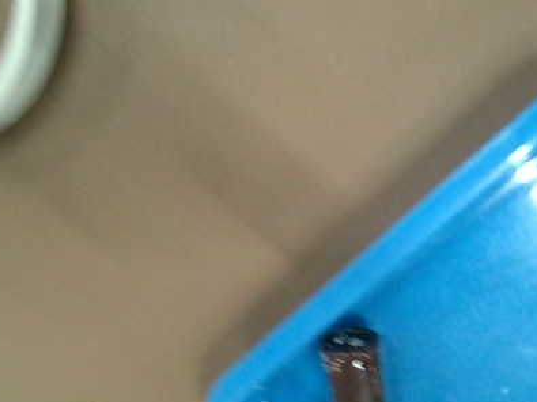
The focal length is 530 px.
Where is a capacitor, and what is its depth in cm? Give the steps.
Position in the image: (354, 395)
Edges: (333, 398), (383, 392)
Span in pixels = √((383 - 333)² + (398 - 392)²) = 50 px
Actual span ≈ 2.4 cm
Depth = focal length · actual span / span in pixels = 530 · 2.4 / 50 = 25.4 cm
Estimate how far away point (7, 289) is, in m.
0.301
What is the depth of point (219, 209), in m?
0.268
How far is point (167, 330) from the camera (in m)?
0.291
